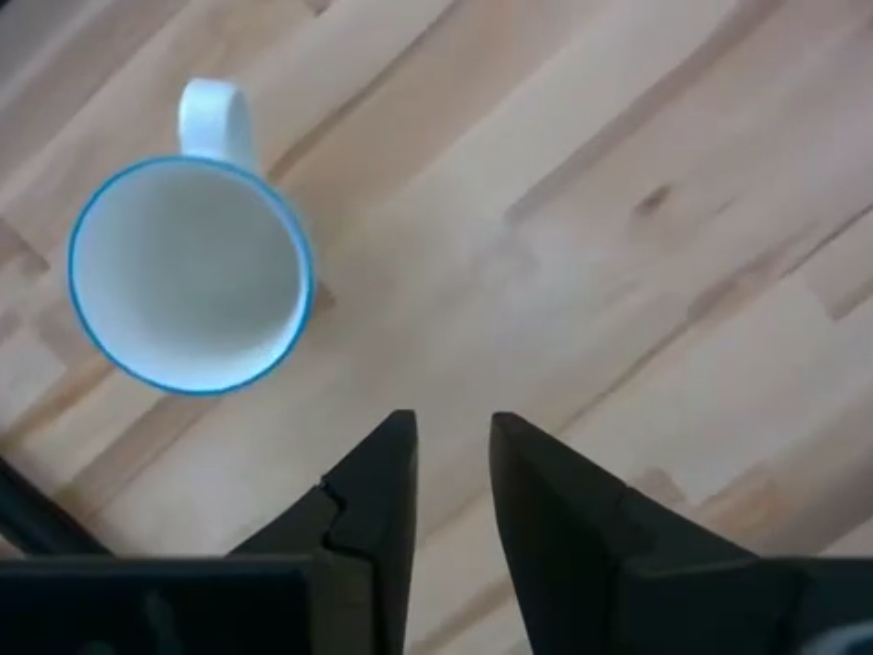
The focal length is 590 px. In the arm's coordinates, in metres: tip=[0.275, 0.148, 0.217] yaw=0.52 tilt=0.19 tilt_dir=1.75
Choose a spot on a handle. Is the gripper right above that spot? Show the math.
Handle: pixel (211, 106)
Going straight down, the gripper lands at: (395, 303)
Offset right in the image ≈ -0.070 m
Offset up in the image ≈ 0.081 m
Image right, in the arm's axes = (cos(yaw), sin(yaw)) = (cos(0.52), sin(0.52)) = (0.868, 0.497)
Image up, in the arm's axes = (-sin(yaw), cos(yaw)) = (-0.497, 0.868)
Move = offset right * image right + offset up * image up = -0.070 * (0.868, 0.497) + 0.081 * (-0.497, 0.868) = (-0.101, 0.036) m
Goal = tip + move = (0.275, 0.148) + (-0.101, 0.036) = (0.174, 0.184) m
Distance to move = sqrt((-0.101)^2 + 0.036^2) = 0.107 m
Lined up (within 0.02 m)? 0.107 >= 0.02, so no
